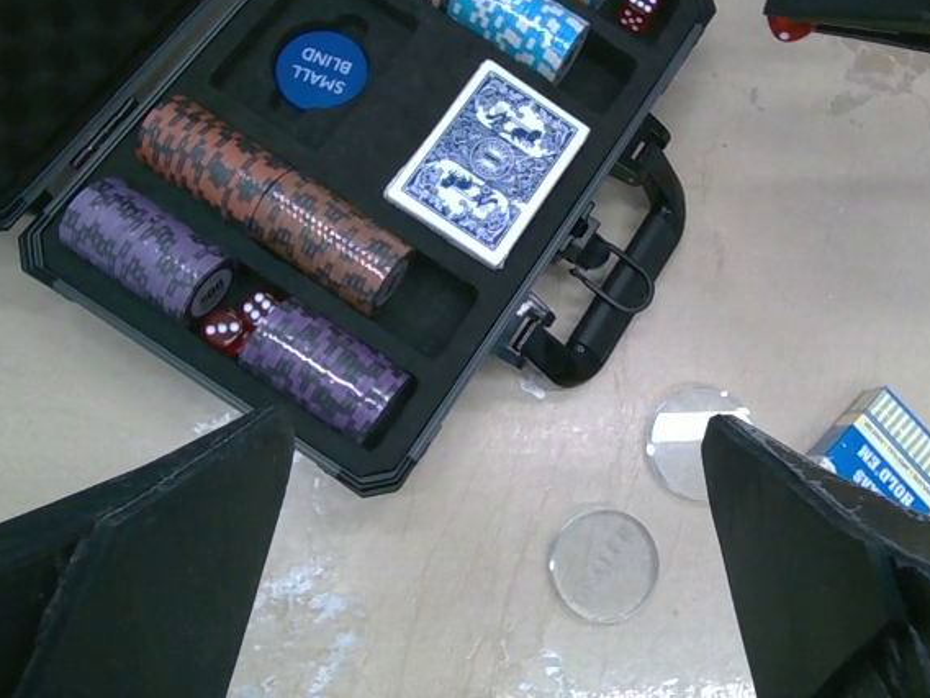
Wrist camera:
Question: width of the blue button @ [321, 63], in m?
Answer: 0.048

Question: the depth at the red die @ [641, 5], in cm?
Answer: 40.1

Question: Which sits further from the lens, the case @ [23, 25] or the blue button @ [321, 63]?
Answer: blue button

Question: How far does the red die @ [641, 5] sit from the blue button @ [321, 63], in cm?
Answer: 18.1

